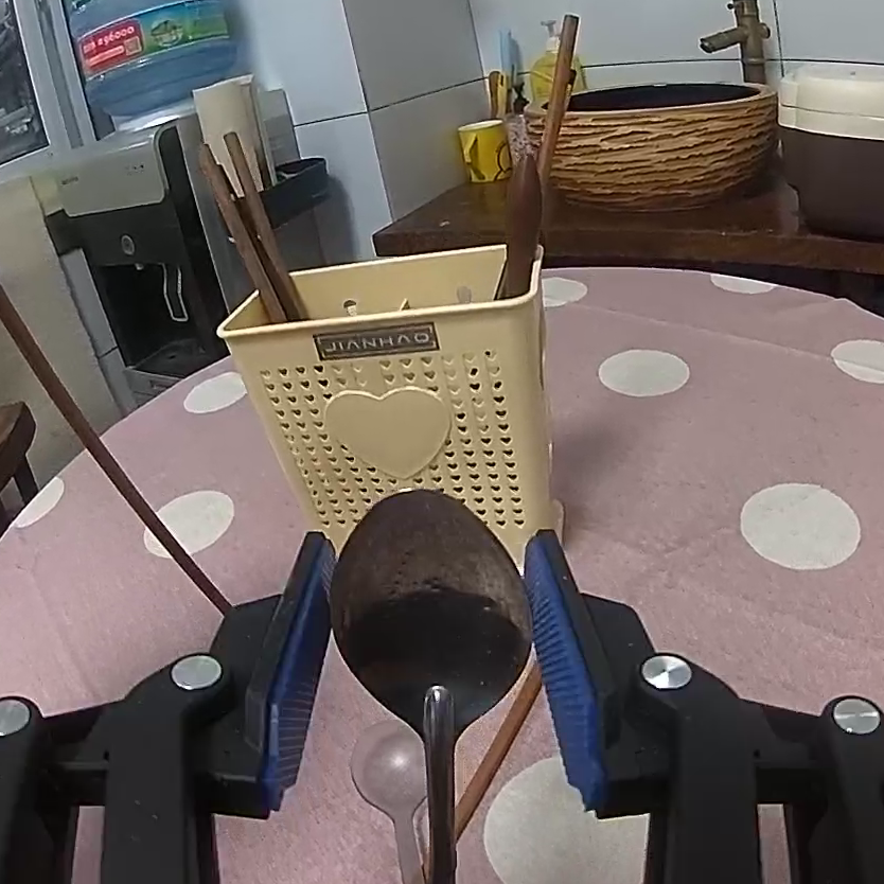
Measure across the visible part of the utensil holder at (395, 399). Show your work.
True size ≈ 13.3 cm
Edge pixels: (259, 418), (546, 402)
Size in the image = √((546 - 259)² + (418 - 402)²) = 287 px
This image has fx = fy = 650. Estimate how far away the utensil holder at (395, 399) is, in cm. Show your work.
Depth = focal length × true size / size in the image = 650 × 13.3 / 287 = 30.1 cm
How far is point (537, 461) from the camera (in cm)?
29.0
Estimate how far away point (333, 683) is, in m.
0.287
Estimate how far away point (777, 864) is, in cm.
16.0
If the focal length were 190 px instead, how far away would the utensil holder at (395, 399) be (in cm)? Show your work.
Depth = focal length × true size / size in the image = 190 × 13.3 / 287 = 8.8 cm
